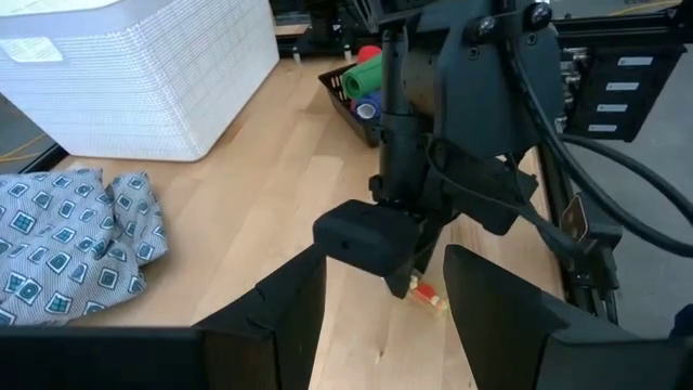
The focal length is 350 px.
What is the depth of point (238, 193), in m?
0.442
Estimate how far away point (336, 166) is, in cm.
45.6
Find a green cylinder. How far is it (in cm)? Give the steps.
Pixel: (362, 79)
Edge pixels: (358, 65), (371, 91)
Span in the image = sqrt((371 - 358)^2 + (91 - 65)^2) = 29 px
True span: about 3.9 cm
Depth = focal length * true span / span in the image = 350 * 3.9 / 29 = 47.1 cm
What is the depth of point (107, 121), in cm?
46.0
